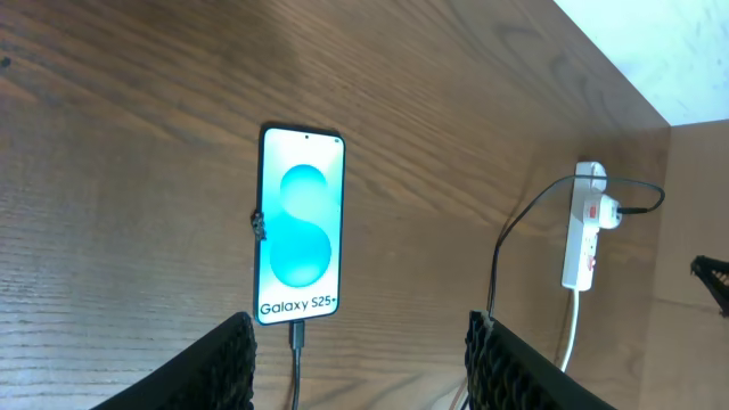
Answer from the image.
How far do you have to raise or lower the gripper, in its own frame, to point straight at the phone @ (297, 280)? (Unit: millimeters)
You'd move 118mm down.
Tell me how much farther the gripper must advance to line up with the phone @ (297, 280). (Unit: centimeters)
About 18cm.
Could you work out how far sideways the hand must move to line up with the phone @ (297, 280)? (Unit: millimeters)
Should be 57mm left.
